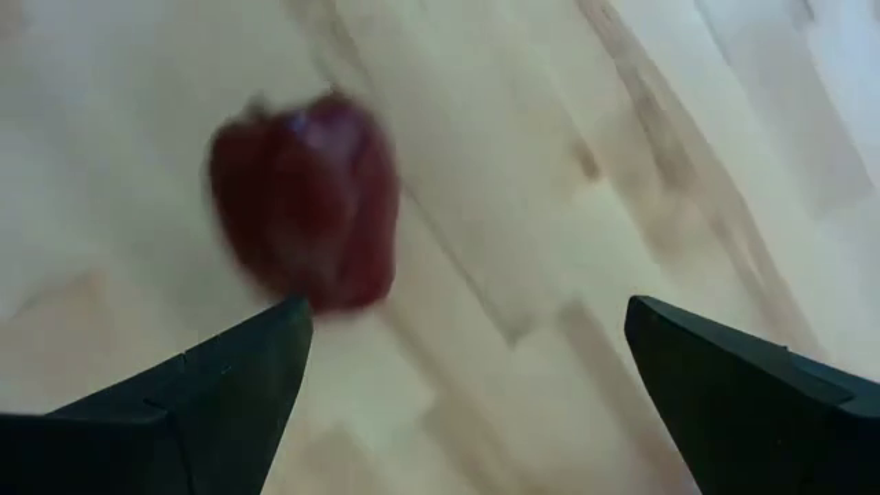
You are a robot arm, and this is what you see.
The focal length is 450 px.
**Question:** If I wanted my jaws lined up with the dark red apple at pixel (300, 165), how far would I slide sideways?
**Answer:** Left 5.4 cm.

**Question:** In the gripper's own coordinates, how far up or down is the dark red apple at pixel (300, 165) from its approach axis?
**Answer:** Up 3.0 cm.

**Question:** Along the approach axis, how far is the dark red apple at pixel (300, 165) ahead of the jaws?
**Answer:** ~4.6 cm.

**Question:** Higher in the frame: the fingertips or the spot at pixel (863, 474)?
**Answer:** The fingertips.

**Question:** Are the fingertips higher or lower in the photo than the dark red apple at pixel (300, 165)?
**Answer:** Lower.

